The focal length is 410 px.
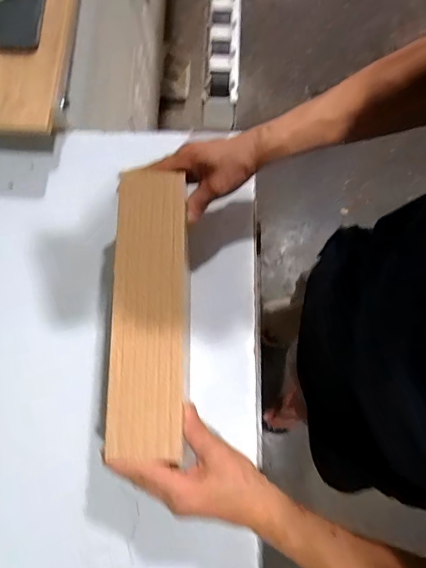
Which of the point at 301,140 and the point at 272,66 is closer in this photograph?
the point at 301,140

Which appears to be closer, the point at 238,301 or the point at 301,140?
the point at 301,140

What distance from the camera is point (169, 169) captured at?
45.9 cm

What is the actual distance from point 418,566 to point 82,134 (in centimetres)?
64.4

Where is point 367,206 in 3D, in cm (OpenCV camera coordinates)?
(57.9, -29.2, 155.1)

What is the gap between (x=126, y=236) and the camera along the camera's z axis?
1.446ft

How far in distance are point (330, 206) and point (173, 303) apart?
1.272m

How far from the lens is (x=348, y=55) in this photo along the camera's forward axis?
1.913m

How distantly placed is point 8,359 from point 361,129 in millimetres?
642

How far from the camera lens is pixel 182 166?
1.510ft

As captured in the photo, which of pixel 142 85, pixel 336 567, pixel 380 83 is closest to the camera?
pixel 336 567

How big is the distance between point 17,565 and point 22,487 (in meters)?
0.105

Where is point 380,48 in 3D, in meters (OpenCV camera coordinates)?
(0.793, -1.116, 1.960)

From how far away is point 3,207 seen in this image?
613 millimetres

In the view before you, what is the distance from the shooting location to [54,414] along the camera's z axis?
28.20 inches

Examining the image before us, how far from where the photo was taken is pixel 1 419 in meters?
0.688

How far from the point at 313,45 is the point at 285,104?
27.6cm

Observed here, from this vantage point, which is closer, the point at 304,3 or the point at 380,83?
the point at 380,83

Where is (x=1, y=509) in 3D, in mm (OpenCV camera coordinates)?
(-329, 352, 645)

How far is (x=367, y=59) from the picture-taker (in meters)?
1.946

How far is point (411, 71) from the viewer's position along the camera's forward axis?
0.415m

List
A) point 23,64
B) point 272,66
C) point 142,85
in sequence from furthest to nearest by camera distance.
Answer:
point 272,66, point 142,85, point 23,64

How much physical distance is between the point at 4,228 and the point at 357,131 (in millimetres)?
516
